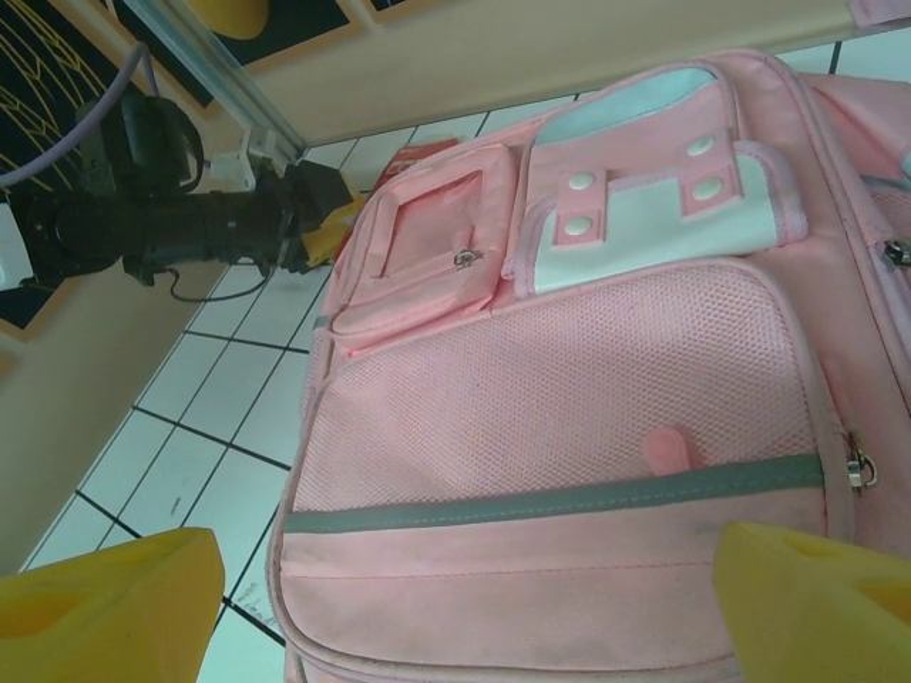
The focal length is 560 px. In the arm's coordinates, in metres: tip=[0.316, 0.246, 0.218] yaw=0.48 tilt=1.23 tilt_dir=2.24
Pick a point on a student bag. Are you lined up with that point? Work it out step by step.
Student bag: pixel (570, 384)
Where the gripper would land if lowered vertically: (632, 663)
Offset right in the image ≈ -0.004 m
Offset up in the image ≈ 0.099 m
Image right, in the arm's axes = (cos(yaw), sin(yaw)) = (cos(0.48), sin(0.48)) = (0.887, 0.462)
Image up, in the arm's axes = (-sin(yaw), cos(yaw)) = (-0.462, 0.887)
Move = offset right × image right + offset up × image up = -0.004 × (0.887, 0.462) + 0.099 × (-0.462, 0.887) = (-0.049, 0.086) m
New position = tip + move = (0.316, 0.246) + (-0.049, 0.086) = (0.267, 0.332) m
Distance to move = √((-0.049)² + 0.086²) = 0.099 m
Lined up (within 0.02 m)? 0.099 ≥ 0.02, so no
